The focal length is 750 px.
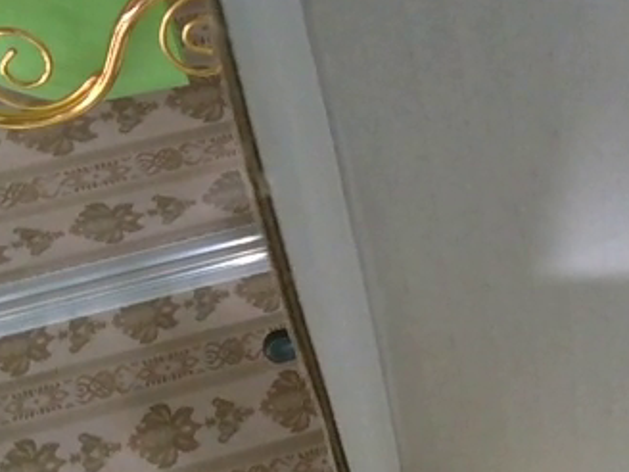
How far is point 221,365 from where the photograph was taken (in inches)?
31.04

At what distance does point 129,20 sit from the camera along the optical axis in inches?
13.78

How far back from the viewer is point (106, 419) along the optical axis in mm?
769

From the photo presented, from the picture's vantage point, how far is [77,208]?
0.755m

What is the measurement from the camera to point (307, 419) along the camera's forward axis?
748 mm

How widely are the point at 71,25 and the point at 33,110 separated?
44 millimetres

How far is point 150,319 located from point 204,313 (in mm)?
57

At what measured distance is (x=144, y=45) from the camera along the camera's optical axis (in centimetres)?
36.9

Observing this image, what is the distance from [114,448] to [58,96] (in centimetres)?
47.2

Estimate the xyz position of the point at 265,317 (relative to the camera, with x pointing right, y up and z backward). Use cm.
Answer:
(-5.1, -8.9, -81.4)

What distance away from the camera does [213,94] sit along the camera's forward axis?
675 mm

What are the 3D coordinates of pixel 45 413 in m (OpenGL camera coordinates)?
(-0.271, -0.181, -0.779)

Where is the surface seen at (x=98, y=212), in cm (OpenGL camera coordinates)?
(-21.0, 2.2, -76.7)

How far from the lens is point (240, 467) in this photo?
2.392 feet

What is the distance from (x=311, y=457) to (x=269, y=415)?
6.2 cm

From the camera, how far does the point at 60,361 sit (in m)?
0.808
